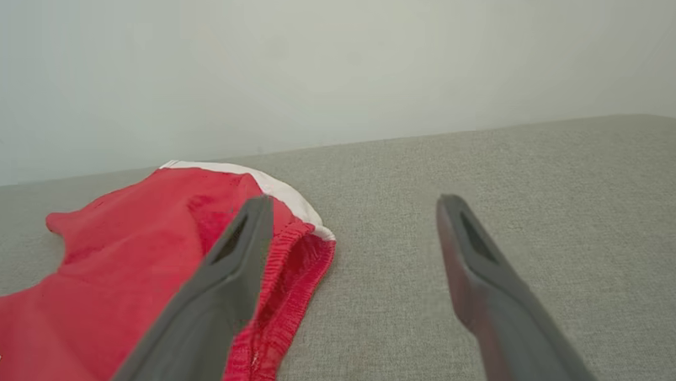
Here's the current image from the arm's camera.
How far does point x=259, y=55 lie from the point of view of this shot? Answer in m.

Looks like 0.571 m.

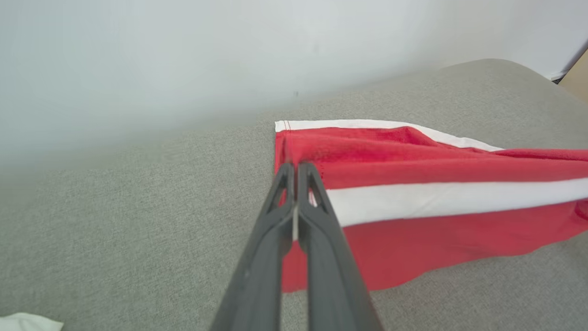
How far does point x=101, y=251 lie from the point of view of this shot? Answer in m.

Looks like 0.220 m.

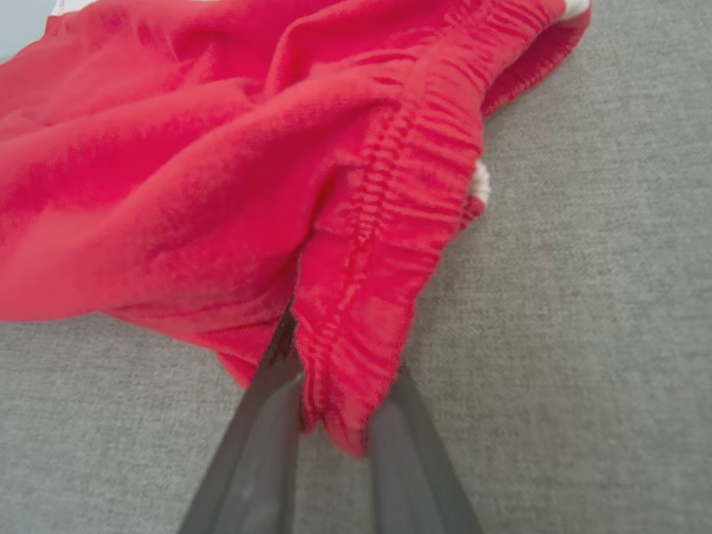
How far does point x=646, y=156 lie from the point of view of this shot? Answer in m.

Looks like 0.103 m.

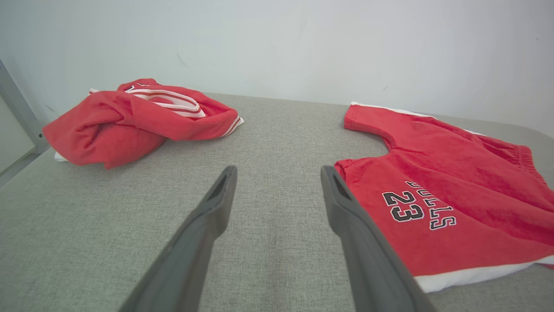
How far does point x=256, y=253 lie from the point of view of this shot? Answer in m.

Looks like 0.179 m.

